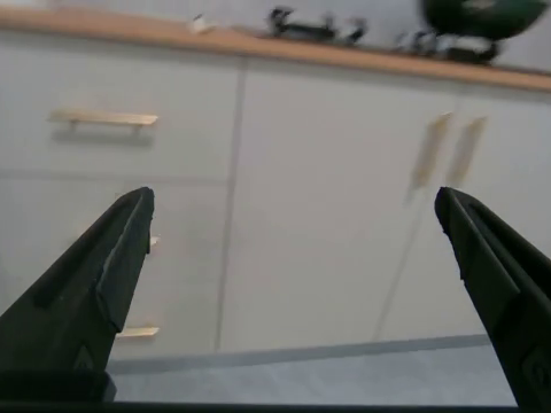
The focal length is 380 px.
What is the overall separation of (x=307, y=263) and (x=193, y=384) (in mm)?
430

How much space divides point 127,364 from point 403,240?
2.354 ft

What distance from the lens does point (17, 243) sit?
0.646 meters

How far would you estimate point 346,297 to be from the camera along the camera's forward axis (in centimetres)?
92.2

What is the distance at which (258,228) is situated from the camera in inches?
29.64

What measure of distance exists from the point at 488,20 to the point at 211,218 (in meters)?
0.728

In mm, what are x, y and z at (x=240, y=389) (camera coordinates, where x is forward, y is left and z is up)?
(938, 89, -461)

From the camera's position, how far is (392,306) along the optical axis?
3.236ft

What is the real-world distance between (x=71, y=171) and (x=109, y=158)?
6.4 centimetres

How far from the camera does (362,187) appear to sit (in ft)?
2.500

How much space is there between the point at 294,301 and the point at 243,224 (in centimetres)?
26.0

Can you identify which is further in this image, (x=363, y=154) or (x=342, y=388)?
(x=342, y=388)

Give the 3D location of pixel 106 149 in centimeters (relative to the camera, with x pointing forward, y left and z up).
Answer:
(60.4, 27.6, 9.2)

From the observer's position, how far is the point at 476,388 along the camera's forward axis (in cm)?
108.0

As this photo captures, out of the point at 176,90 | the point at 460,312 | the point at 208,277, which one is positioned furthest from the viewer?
the point at 460,312

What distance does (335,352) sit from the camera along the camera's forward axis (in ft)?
3.464

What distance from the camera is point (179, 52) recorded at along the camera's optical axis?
1.824 ft

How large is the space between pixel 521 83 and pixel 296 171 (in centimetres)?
45.7

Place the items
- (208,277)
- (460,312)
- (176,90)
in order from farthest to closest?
(460,312)
(208,277)
(176,90)

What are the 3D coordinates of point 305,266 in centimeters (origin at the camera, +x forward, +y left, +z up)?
(83.7, -6.7, -13.5)

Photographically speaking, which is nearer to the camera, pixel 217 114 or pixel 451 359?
pixel 217 114

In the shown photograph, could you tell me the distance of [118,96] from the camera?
56.9 cm
